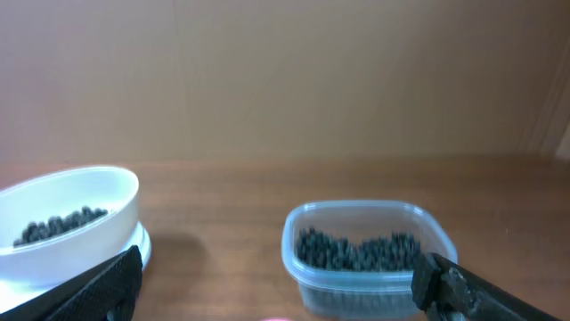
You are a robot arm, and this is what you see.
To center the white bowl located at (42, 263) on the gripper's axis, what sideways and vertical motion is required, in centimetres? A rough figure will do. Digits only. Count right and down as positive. [-22, 12]
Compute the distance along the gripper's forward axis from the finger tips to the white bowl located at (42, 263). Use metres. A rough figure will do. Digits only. 0.12
